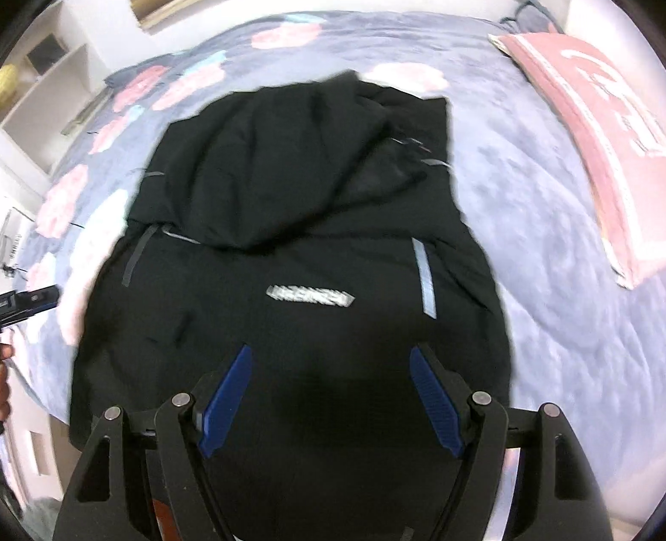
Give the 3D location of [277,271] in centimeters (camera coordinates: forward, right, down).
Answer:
(24.7, -5.3, 0.0)

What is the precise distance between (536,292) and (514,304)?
0.112 feet

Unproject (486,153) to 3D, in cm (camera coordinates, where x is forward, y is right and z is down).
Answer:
(28.6, 20.6, -15.9)

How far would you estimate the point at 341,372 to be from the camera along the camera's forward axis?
0.197 metres

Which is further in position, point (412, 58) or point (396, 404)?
point (412, 58)

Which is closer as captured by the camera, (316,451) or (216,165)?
(316,451)

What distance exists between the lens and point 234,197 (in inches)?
9.74

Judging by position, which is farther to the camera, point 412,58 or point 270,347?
point 412,58

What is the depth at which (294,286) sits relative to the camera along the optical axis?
0.778ft

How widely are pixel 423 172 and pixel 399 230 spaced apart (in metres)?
0.070

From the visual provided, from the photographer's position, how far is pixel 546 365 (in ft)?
0.591

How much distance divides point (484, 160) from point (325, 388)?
1.061ft

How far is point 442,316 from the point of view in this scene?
0.201 metres

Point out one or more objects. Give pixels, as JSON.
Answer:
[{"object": "pink pillow", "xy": [598, 121]}]

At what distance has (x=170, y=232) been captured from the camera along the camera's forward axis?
0.944 feet

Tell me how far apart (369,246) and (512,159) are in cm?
25.3

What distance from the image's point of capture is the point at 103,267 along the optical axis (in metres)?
0.282

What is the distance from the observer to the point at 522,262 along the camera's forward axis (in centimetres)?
22.6
